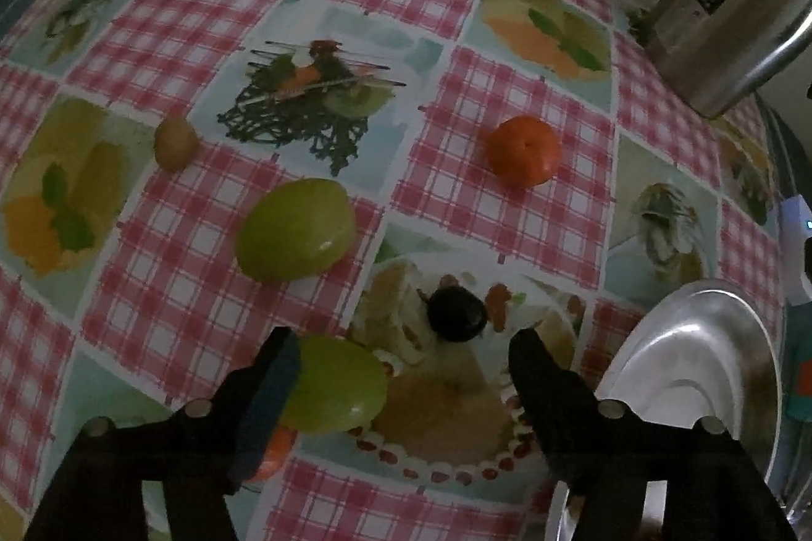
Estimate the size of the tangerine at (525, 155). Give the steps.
Real size ≈ 3.6 cm
Opposite edges: (507, 119), (540, 184)
Apparent size = √((540 − 507)² + (184 − 119)²) = 73 px
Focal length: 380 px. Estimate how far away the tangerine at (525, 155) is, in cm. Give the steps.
Depth = focal length × real size ÷ apparent size = 380 × 3.6 ÷ 73 = 18.7 cm
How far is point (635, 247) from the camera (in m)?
0.200
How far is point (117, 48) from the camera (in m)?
0.184
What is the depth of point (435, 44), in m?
0.218
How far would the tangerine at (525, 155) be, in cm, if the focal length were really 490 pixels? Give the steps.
Depth = focal length × real size ÷ apparent size = 490 × 3.6 ÷ 73 = 24.2 cm
